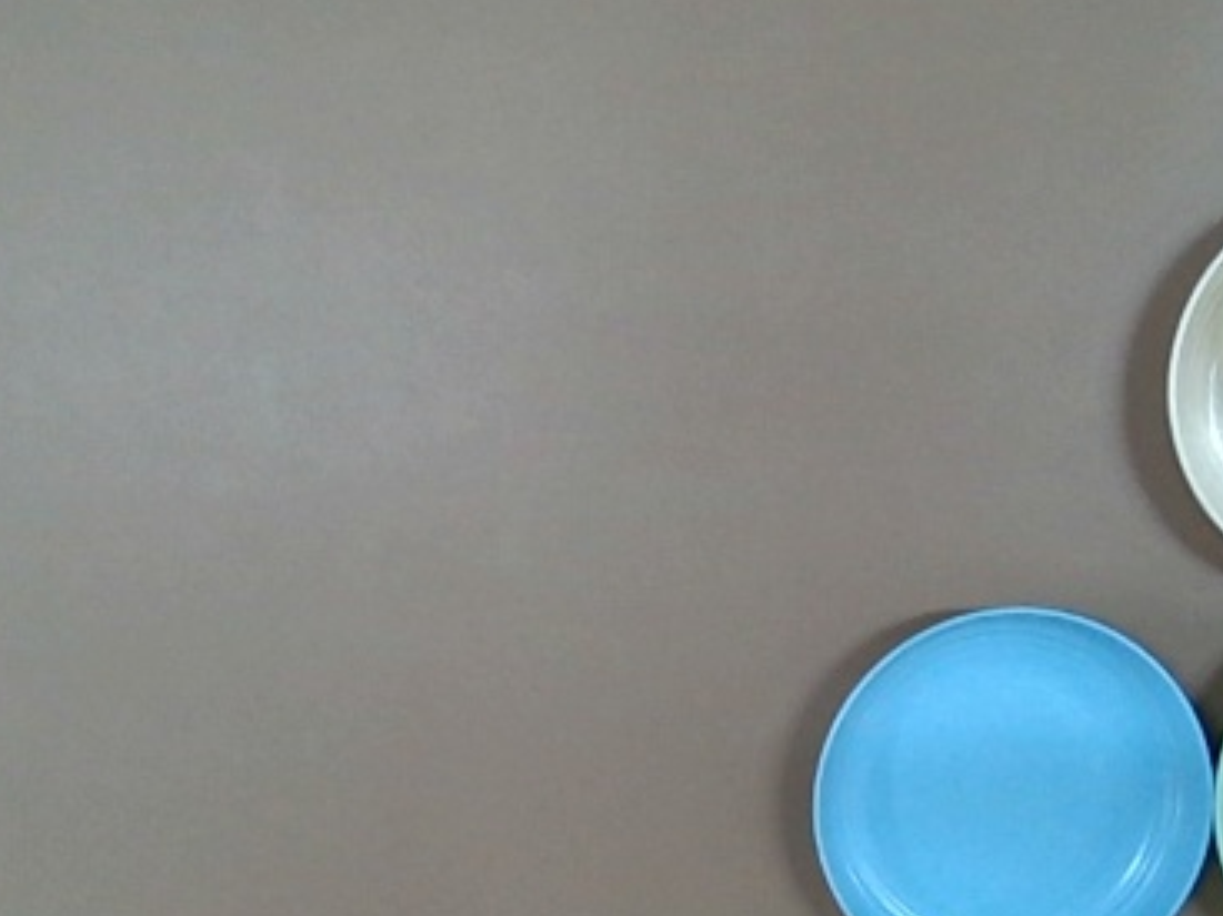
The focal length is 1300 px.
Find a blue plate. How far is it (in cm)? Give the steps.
Location: (1014, 777)
Edges: (814, 802), (1211, 802)
Span in pixels = 1211 - 814 = 397 px
True span ≈ 19.8 cm
Depth = focal length * true span / span in pixels = 1300 * 19.8 / 397 = 64.8 cm
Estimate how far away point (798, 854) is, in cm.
66.7
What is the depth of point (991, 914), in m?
0.662
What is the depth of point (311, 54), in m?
0.631
